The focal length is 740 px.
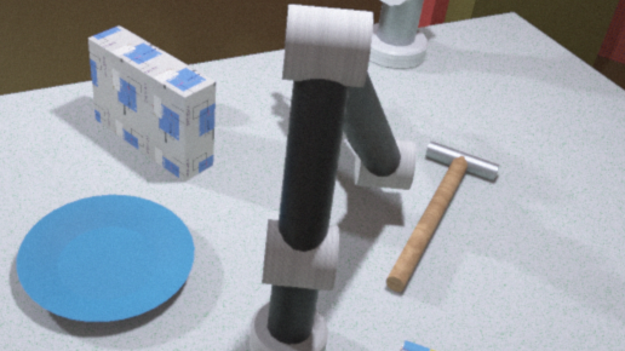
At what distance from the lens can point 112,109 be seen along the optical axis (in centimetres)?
112.9

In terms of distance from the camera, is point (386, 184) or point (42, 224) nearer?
point (42, 224)

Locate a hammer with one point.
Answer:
(436,207)

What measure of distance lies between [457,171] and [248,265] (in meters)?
0.365

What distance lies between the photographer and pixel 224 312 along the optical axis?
0.907m

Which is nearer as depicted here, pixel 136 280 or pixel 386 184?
pixel 136 280

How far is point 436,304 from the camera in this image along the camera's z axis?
37.77 inches

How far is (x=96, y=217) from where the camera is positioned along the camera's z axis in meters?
0.993

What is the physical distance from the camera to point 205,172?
1108mm

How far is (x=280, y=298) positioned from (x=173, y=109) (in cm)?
35.2

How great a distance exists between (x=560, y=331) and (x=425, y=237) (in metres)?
0.200

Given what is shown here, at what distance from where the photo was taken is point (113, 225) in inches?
39.06

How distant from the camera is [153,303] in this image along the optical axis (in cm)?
88.0

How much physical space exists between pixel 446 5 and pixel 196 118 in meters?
1.774

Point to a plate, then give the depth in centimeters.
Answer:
[105,258], 94.6 centimeters

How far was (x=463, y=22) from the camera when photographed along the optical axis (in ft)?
5.177

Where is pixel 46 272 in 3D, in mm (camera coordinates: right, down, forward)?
(-334, 123, 909)

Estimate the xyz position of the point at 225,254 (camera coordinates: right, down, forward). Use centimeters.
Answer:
(-11.6, 10.6, 98.2)

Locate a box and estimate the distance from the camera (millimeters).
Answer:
[154, 102], 1042 millimeters
